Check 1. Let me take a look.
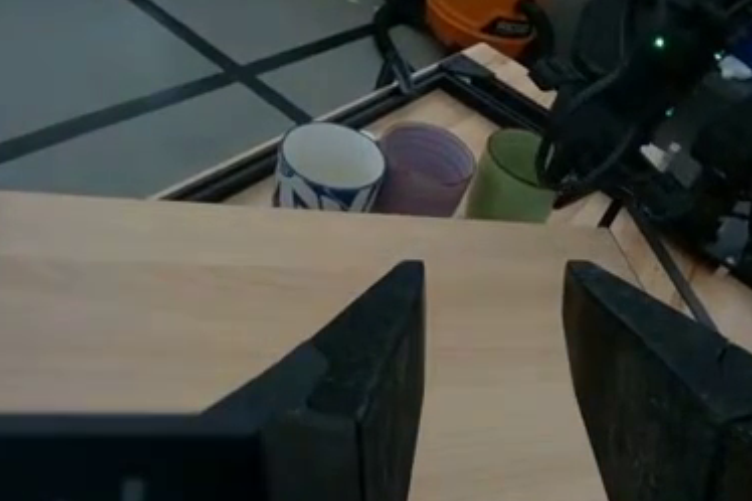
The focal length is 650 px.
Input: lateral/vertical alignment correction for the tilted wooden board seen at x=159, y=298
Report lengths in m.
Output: left 0.152 m / down 0.108 m
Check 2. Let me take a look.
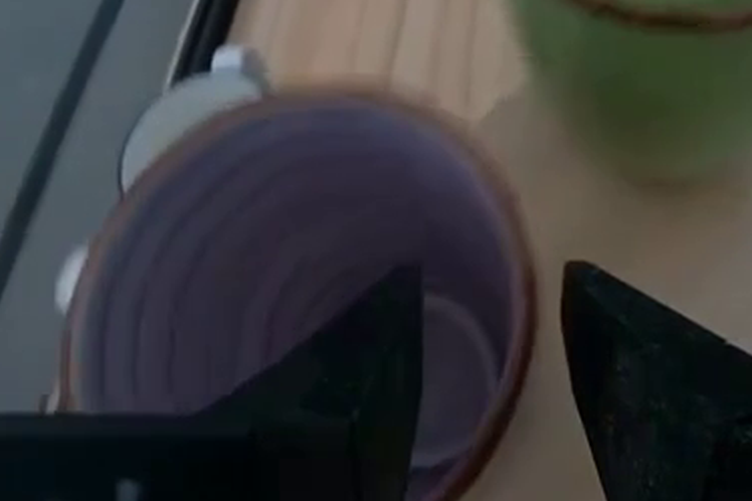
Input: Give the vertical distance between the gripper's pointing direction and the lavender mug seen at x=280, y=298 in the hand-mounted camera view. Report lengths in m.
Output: down 0.021 m
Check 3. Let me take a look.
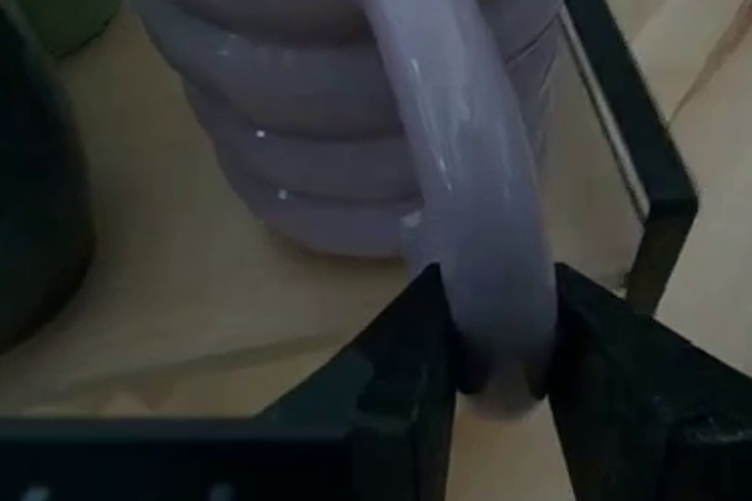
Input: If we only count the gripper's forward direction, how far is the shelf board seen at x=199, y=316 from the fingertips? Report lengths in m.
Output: 0.045 m
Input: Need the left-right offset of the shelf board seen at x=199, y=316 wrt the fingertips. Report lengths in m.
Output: left 0.072 m
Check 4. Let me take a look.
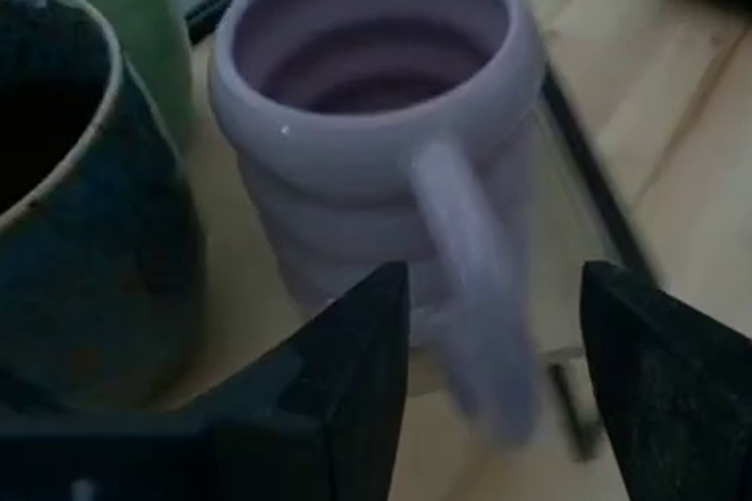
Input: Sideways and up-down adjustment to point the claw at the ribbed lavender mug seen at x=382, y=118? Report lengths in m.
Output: left 0.024 m / up 0.020 m
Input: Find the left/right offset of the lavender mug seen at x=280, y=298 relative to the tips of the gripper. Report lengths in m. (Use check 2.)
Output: left 0.048 m
